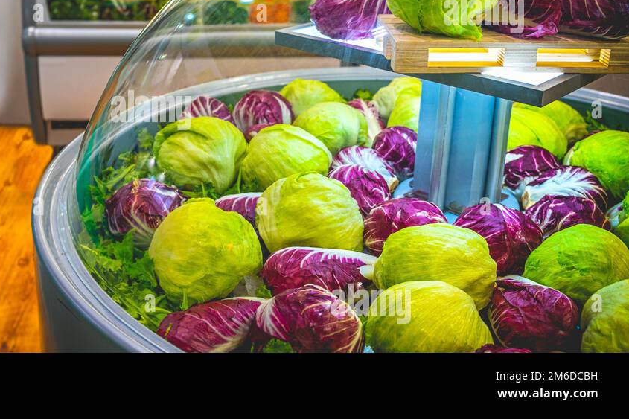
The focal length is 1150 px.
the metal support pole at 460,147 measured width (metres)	0.13
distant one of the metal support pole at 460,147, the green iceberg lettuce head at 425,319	metal support pole
